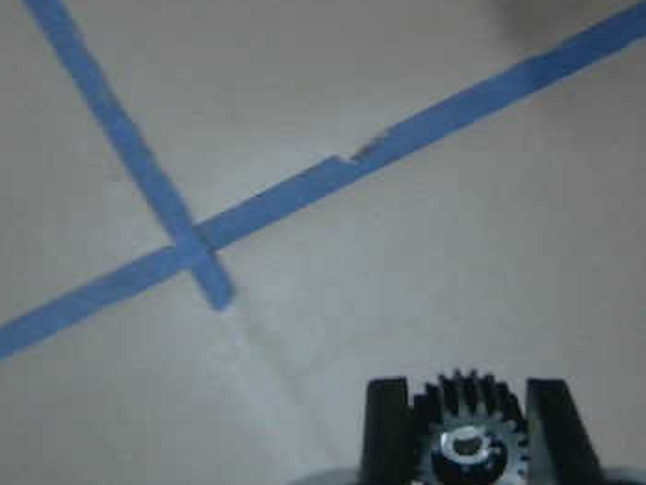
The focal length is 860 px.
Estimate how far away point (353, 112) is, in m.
0.26
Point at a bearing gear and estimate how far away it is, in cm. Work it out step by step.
Location: (470, 428)
Edges: (414, 436), (526, 436)
Apparent span = 526 - 414 = 112 px
Real span ≈ 1.8 cm
Distance from the camera = focal length · real span / apparent span = 860 · 1.8 / 112 = 13.8 cm
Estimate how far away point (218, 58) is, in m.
0.26
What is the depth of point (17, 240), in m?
0.27
